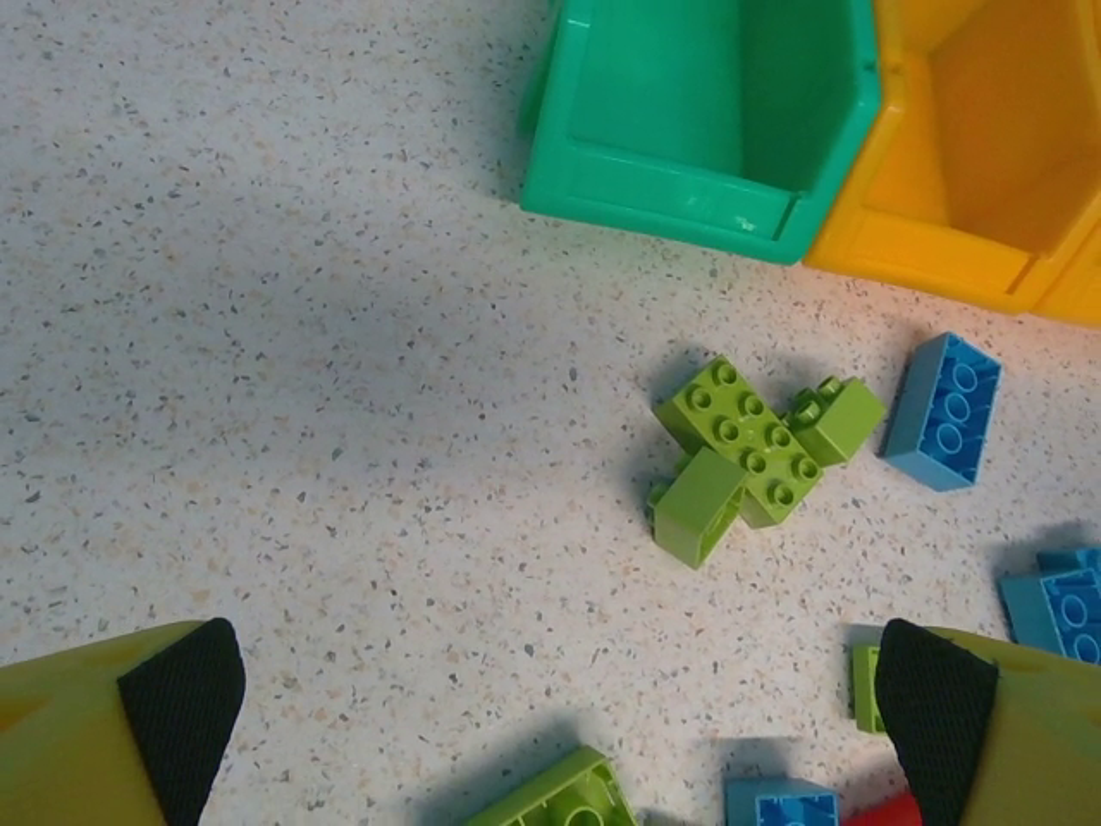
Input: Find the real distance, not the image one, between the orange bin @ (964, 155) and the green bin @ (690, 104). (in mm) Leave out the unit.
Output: 153
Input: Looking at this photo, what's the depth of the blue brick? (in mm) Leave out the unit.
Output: 287
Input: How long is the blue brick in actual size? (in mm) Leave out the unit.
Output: 68
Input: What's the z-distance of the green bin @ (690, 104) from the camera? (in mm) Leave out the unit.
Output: 318
